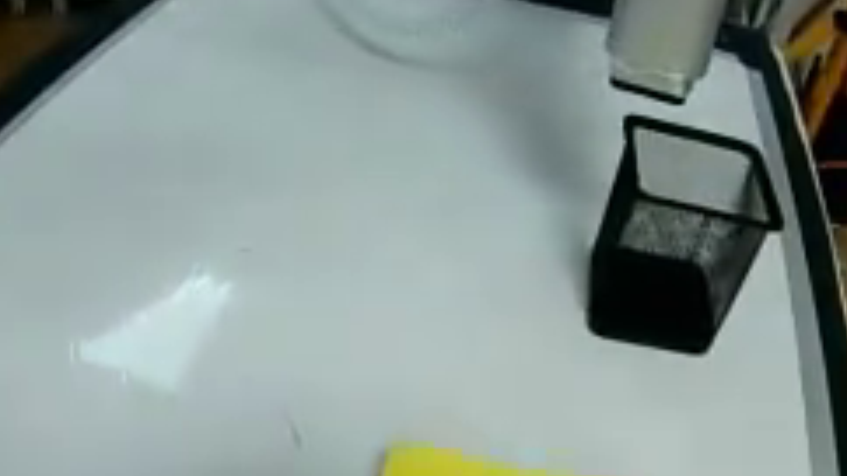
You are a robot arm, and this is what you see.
Is the basket at pixel (691, 211) too wide for the jaws at an opening of 0.04 meters? -> yes
In this wrist photo, which way must the basket at pixel (691, 211) be shifted sideways to sit at the horizontal centre? -> left
